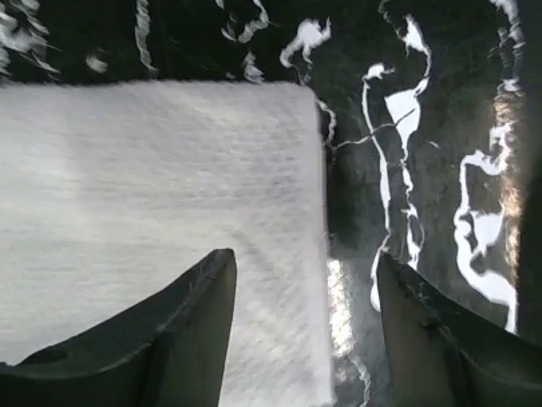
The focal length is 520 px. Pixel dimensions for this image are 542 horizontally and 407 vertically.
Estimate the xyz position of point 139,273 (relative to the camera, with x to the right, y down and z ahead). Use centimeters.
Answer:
(-4.9, 2.7, 20.3)

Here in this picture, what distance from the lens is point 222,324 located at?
0.14 metres

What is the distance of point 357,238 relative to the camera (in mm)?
217

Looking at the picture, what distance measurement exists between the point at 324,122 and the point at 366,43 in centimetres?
3.5

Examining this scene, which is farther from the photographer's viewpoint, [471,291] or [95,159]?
[471,291]

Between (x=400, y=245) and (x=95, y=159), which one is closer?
(x=95, y=159)

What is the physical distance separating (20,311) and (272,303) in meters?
0.10

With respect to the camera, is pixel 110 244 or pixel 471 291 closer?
pixel 110 244

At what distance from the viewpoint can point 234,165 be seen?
19.6cm

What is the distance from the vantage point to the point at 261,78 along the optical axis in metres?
0.20

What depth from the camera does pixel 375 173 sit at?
21.2 cm

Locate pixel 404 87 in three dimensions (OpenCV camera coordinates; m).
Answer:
(0.054, -0.047, 0.206)

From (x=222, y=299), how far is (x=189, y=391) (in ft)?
0.12

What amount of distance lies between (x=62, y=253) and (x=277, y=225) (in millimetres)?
83

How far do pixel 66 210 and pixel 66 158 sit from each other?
0.065ft

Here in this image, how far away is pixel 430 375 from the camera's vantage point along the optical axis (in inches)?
3.32

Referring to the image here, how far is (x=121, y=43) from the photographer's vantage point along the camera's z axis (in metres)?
0.20

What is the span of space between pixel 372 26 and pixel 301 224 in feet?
0.27

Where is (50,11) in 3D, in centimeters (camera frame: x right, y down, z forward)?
(-8.2, -7.2, 20.0)

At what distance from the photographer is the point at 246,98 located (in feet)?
0.65

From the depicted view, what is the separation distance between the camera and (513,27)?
202 mm
